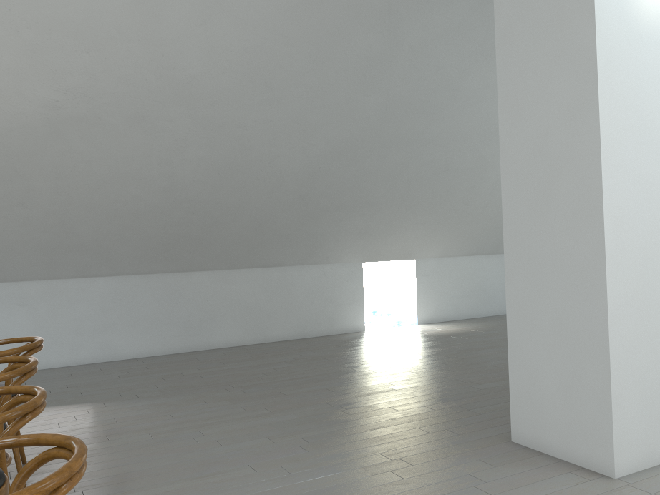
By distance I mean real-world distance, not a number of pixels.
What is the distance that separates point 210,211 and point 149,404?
2.22 metres

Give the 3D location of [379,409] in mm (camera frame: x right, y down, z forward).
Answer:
(348, 1146, 4516)

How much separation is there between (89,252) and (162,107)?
202 centimetres

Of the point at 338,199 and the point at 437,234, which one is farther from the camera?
the point at 437,234

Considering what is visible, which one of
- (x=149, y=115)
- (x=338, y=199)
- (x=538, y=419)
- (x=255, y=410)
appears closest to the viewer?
(x=538, y=419)

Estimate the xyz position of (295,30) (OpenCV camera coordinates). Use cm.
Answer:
(-27, -172, 498)

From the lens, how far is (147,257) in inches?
268

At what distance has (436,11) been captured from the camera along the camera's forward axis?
5257 mm

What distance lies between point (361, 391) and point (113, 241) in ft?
9.94

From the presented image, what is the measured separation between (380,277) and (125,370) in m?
16.0

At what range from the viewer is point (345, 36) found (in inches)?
204

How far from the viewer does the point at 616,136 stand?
312 cm

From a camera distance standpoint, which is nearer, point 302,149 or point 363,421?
point 363,421

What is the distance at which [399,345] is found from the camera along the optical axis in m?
7.16

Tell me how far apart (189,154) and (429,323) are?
448 cm

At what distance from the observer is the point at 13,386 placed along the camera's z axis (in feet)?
7.69

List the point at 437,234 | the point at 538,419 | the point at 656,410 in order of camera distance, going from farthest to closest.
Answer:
the point at 437,234 → the point at 538,419 → the point at 656,410

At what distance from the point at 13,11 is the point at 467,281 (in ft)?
22.2

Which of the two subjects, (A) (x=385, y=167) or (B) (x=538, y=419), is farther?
(A) (x=385, y=167)

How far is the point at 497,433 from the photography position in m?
3.86

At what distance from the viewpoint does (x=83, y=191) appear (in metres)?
5.71

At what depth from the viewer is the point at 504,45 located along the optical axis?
3.62 metres

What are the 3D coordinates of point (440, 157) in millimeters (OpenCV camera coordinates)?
(1226, -996, 6980)
